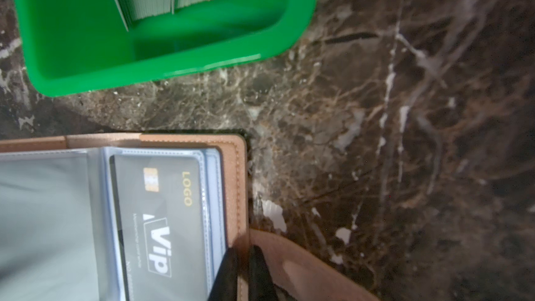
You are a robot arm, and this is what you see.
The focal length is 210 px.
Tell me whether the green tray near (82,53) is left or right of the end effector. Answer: left
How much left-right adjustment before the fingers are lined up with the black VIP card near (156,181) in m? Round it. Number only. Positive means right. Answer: -0.04
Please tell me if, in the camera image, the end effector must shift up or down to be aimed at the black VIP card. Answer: up
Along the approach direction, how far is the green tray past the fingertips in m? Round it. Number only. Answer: 0.03
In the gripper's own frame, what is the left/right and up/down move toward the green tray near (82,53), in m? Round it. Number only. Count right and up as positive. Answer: [-0.06, 0.08]
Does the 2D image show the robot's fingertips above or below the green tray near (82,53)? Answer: below
